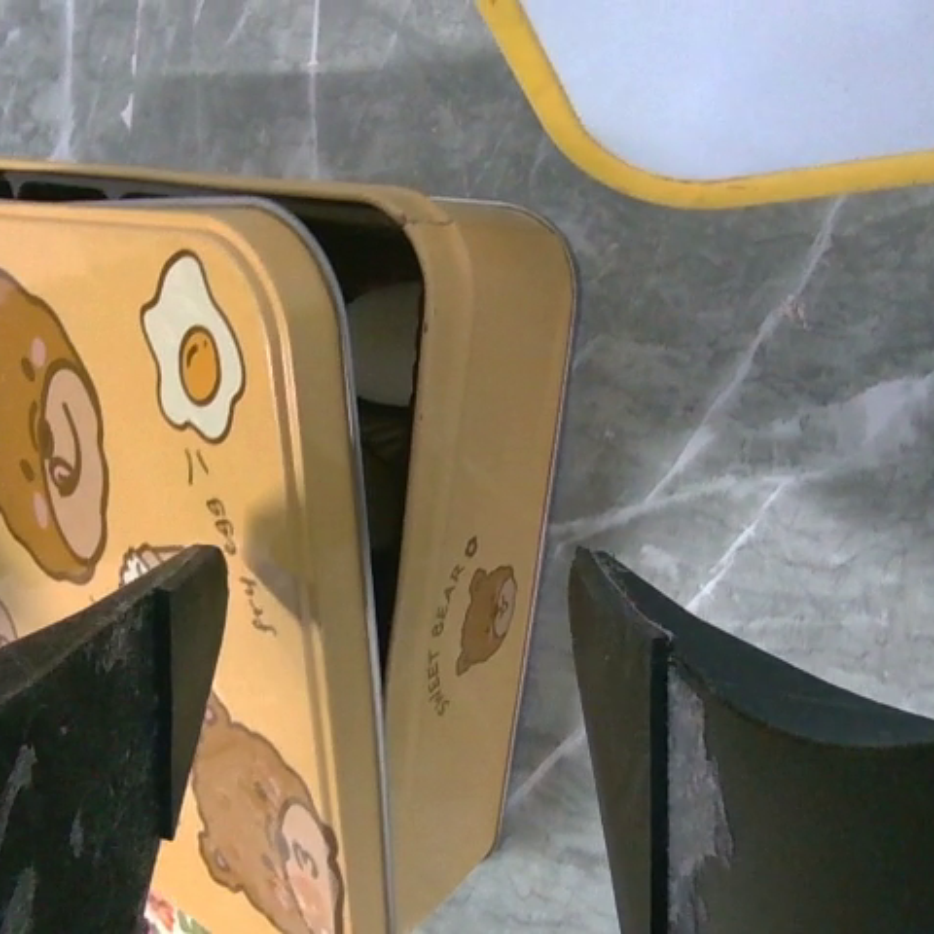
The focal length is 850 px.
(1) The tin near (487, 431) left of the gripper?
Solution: No
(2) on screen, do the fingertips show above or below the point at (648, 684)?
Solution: Above
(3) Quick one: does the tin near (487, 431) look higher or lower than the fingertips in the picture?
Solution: Higher
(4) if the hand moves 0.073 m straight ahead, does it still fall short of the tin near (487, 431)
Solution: No
